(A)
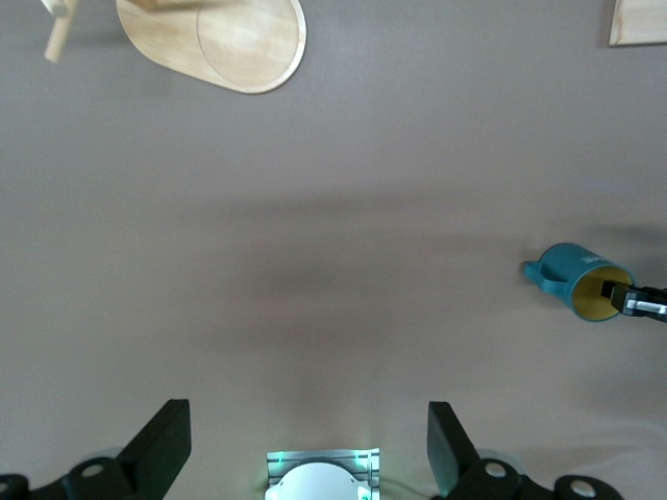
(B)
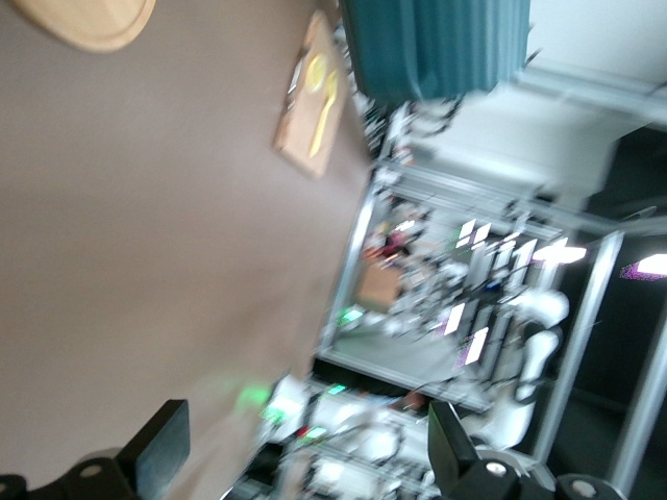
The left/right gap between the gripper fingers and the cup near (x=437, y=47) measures 0.052 m to the right.
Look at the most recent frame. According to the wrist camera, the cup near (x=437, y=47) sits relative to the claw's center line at 0.147 m up.
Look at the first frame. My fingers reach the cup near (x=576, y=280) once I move 0.304 m to the right, 0.001 m up and 0.328 m forward.
